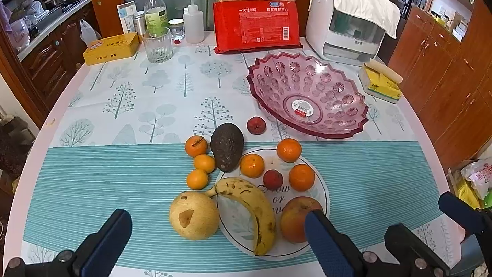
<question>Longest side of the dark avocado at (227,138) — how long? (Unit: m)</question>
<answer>0.081 metres</answer>
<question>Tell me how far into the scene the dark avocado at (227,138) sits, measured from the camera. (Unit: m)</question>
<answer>0.341 metres</answer>
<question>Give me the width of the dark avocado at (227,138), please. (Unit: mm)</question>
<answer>54 millimetres</answer>
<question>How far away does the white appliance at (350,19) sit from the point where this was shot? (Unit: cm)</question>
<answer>44.9 centimetres</answer>
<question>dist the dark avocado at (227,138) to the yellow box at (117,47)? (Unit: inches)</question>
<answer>19.9 inches</answer>
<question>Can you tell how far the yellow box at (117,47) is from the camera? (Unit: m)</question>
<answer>0.559 metres</answer>
